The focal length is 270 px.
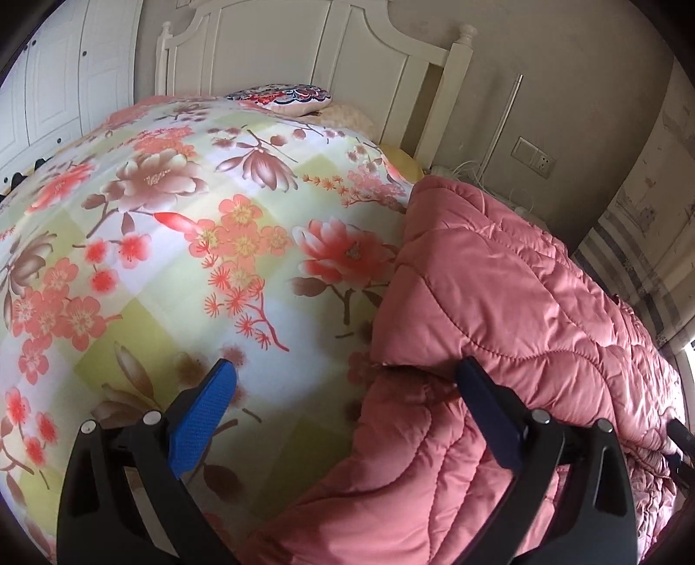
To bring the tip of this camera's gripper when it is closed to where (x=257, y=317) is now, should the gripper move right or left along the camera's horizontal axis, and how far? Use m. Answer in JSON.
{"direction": "left", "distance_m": 0.051}

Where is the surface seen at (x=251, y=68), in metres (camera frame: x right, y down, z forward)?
(-0.398, -0.914, 0.790)

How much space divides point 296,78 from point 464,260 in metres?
1.053

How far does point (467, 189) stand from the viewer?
194 millimetres

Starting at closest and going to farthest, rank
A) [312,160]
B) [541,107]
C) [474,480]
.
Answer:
[474,480]
[312,160]
[541,107]

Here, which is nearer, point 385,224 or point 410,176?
point 385,224

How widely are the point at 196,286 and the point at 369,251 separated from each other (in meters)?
0.131

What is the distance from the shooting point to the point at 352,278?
187mm

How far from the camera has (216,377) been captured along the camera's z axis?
9.2 cm

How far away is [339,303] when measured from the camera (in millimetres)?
171

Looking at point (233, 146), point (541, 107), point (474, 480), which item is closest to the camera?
point (474, 480)

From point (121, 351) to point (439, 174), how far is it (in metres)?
0.937

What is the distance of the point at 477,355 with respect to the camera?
0.106 metres

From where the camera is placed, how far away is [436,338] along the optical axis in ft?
0.362

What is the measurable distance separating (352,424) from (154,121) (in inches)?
13.51

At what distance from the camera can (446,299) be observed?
0.118 meters

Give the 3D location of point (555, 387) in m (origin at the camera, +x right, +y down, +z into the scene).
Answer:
(0.106, 0.051, 0.097)

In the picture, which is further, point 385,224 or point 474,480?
point 385,224

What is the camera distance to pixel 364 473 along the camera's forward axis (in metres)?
0.080

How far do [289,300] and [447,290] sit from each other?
0.092m

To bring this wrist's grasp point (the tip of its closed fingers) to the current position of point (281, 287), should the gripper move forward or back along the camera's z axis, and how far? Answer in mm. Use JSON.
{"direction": "forward", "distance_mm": 34}

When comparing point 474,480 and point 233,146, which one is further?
point 233,146

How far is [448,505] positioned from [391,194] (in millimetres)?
283

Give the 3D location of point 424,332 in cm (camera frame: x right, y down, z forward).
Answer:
(3.4, 2.0, 11.2)

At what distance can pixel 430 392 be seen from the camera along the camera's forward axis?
108 mm

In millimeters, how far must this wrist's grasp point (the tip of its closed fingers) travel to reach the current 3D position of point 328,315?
38

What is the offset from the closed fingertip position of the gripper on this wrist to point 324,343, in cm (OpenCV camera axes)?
(-1.2, -0.2, 1.8)
